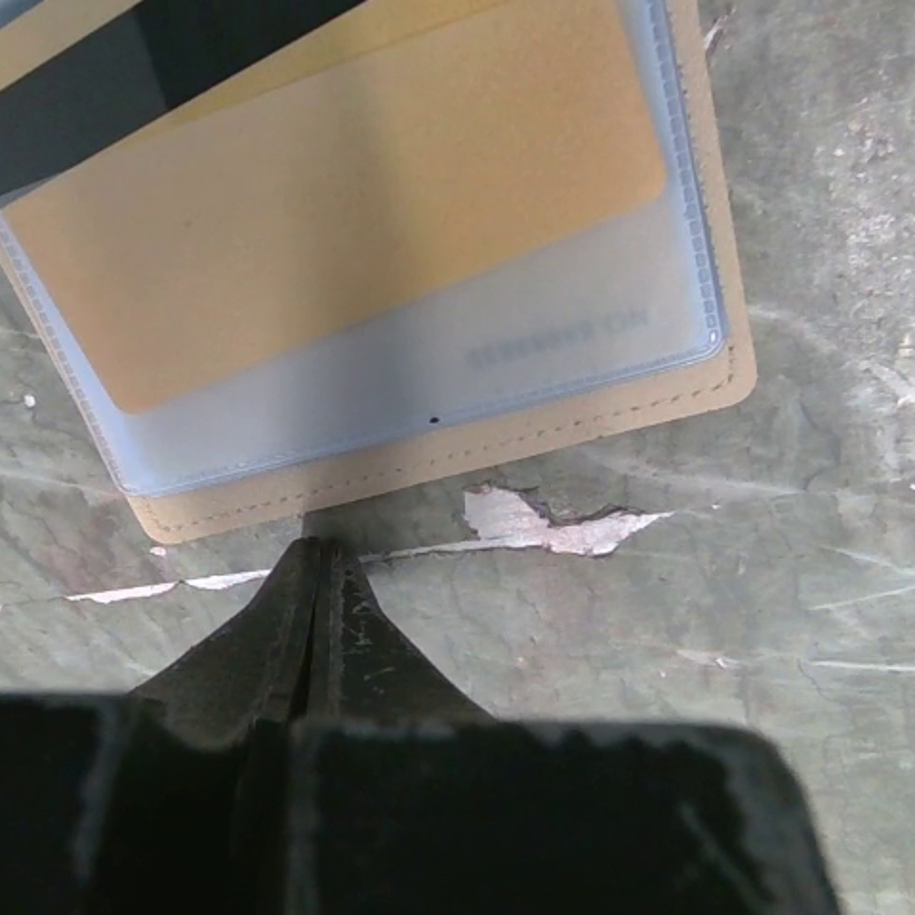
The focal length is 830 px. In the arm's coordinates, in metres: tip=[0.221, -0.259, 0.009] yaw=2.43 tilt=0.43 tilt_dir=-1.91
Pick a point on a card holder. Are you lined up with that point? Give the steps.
Card holder: at (452, 452)
Spot straight below the gripper: (331, 550)
Error right in the image ≈ 0.021 m
Error up in the image ≈ 0.025 m
Image right, in the arm's axes = (cos(yaw), sin(yaw)) = (cos(2.43), sin(2.43)) = (-0.757, 0.653)
Image up, in the arm's axes = (-sin(yaw), cos(yaw)) = (-0.653, -0.757)
Move = error right · image right + error up · image up = 0.021 · (-0.757, 0.653) + 0.025 · (-0.653, -0.757) = (-0.032, -0.005) m
Target = tip + move = (0.221, -0.259) + (-0.032, -0.005) = (0.189, -0.264) m
Length of the move = √((-0.032)² + (-0.005)²) = 0.032 m
Lined up (within 0.02 m)? 0.032 ≥ 0.02, so no
